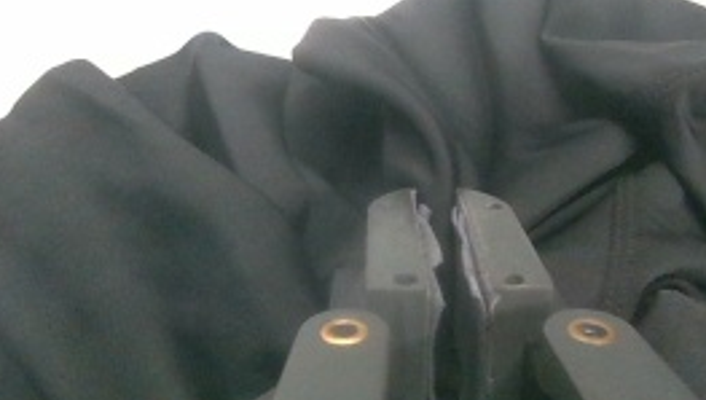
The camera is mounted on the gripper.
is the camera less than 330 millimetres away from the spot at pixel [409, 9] Yes
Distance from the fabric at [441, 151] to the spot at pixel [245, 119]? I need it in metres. 0.060 metres
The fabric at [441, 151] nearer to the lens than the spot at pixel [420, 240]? No
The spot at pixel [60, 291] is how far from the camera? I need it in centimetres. 11.7 centimetres
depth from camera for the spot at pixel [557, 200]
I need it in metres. 0.138 metres
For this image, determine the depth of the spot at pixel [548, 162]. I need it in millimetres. 146 millimetres
